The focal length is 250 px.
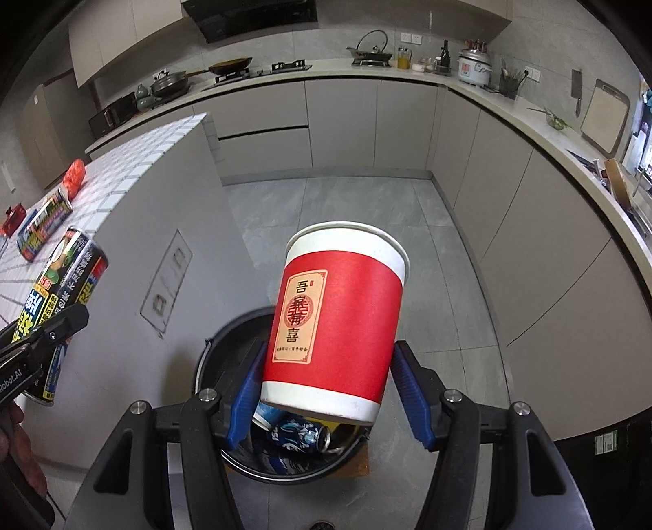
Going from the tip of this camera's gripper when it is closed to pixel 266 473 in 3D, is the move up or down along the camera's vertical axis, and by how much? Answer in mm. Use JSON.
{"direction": "down", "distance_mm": 183}

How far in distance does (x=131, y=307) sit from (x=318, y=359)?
1.184 ft

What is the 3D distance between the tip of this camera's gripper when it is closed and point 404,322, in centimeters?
99.7

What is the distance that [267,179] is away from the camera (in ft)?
5.818

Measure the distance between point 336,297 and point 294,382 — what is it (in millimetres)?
35

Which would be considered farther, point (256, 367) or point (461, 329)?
point (461, 329)

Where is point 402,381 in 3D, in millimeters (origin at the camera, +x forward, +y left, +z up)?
(93, -30, -40)

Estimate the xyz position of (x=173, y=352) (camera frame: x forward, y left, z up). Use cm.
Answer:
(40.1, 29.3, -13.6)

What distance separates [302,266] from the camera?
105 mm

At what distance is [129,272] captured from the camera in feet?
0.939

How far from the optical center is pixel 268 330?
0.369m

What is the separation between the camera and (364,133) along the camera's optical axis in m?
1.429

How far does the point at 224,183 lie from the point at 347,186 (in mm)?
975

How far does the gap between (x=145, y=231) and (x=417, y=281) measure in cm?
113.3

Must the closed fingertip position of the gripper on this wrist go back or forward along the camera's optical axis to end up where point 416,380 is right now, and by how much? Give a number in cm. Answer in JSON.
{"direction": "back", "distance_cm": 4.7}

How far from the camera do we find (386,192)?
5.259 ft

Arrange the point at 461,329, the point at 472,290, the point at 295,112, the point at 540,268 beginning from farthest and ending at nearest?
the point at 295,112 → the point at 472,290 → the point at 461,329 → the point at 540,268

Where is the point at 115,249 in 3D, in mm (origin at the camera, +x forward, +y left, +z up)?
(246, 284, 43)

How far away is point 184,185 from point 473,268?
4.395 ft

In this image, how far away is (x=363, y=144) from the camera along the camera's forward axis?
59.03 inches

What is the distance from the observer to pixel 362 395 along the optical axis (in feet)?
0.279

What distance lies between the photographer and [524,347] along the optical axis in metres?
0.717

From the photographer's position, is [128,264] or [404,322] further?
[404,322]

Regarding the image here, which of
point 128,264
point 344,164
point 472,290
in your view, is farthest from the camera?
point 344,164

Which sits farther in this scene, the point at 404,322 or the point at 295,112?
the point at 295,112

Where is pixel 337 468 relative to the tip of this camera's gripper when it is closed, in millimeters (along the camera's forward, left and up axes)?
(93, -10, -170)

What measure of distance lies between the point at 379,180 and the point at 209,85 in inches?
61.10
